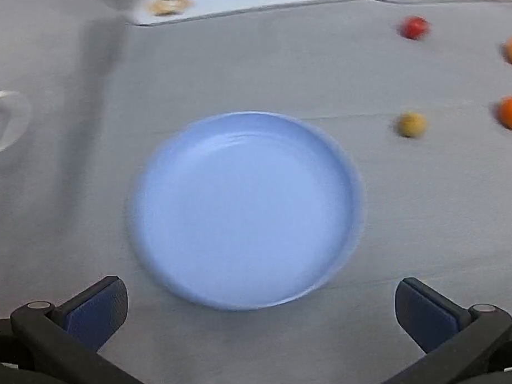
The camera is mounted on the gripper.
Prompt: In standard image coordinates, is the x value of the grey cloth at (471, 207) less than half the image width?
Response: no

Prompt: With pixel columns counted from the left edge, is the grey cloth at (471, 207)'s column minus the centre column negative or positive?
Response: positive

